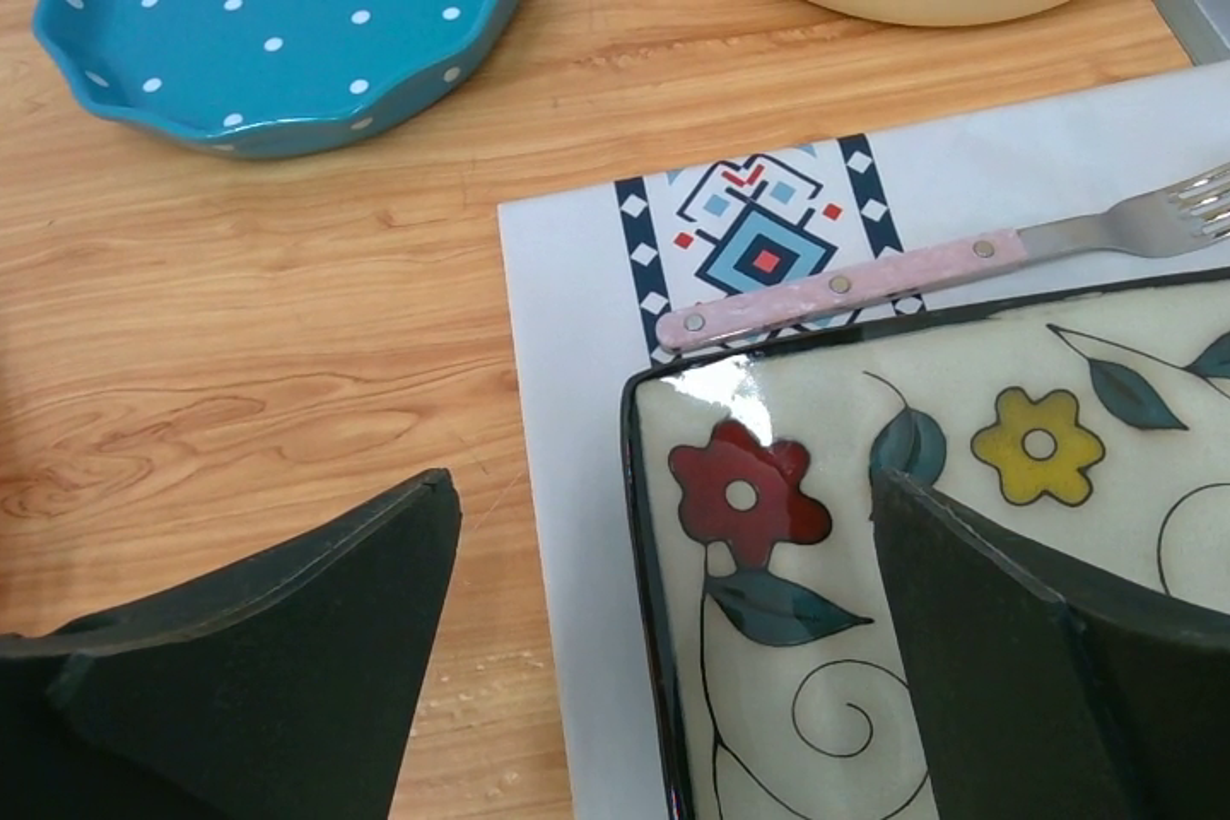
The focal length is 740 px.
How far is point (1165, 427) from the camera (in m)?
0.195
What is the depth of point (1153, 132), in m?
0.245
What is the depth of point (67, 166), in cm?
28.0
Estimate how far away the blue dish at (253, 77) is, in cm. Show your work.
Real span ≈ 14.4 cm
Edges: (67, 78), (463, 78)
Apparent span = 463 - 67 = 396 px
Depth = focal length · real span / apparent span = 740 · 14.4 / 396 = 26.9 cm
